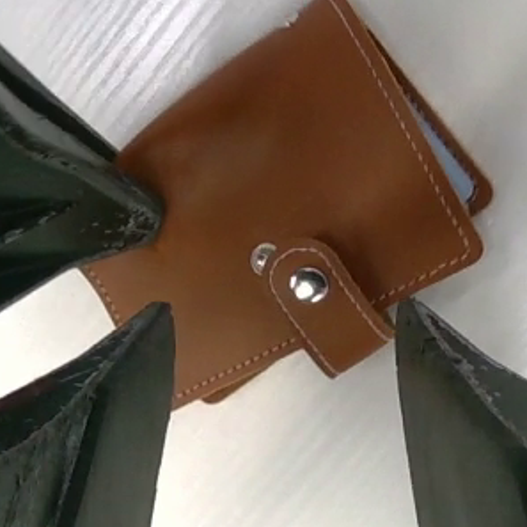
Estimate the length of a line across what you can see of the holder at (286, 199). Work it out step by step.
True size ≈ 8.7 cm
Edges: (180, 100), (376, 350)
Size in pixels = √((376 - 180)² + (350 - 100)²) = 318 px
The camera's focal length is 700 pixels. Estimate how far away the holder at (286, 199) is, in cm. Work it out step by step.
Depth = focal length × true size / size in pixels = 700 × 8.7 / 318 = 19.2 cm
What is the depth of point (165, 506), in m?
0.217
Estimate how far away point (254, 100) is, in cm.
18.8
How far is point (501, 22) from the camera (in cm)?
18.4
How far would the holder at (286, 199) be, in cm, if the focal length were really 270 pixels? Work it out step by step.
Depth = focal length × true size / size in pixels = 270 × 8.7 / 318 = 7.4 cm
